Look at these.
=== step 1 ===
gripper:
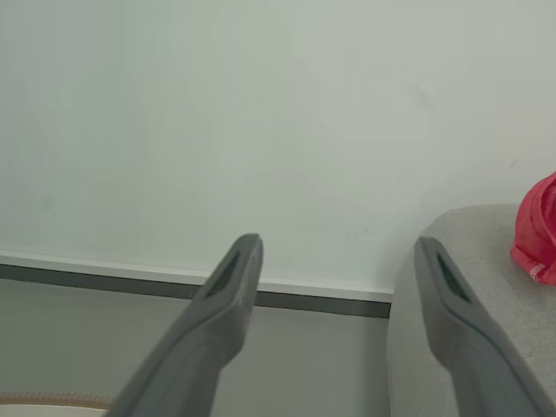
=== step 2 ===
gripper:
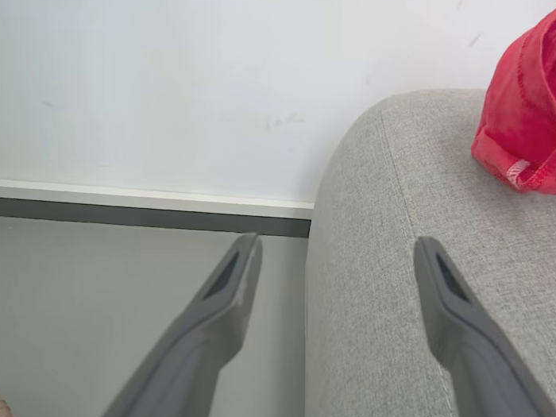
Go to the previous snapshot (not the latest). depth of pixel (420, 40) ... 20.1 inches
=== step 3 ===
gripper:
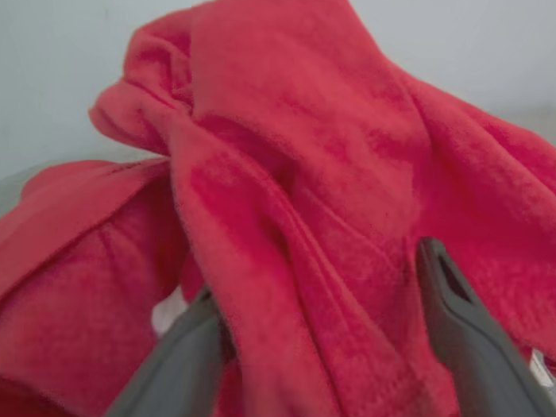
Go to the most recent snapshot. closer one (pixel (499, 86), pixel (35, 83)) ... Pixel (35, 83)
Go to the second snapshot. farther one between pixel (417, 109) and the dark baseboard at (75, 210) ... The dark baseboard at (75, 210)
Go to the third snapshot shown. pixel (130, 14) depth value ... 13.1 inches
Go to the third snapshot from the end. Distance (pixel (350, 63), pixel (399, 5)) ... 3.8 inches
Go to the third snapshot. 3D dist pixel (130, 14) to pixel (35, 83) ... 3.8 inches
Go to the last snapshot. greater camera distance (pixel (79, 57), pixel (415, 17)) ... Pixel (415, 17)
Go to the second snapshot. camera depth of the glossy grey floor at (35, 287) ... 22.1 inches
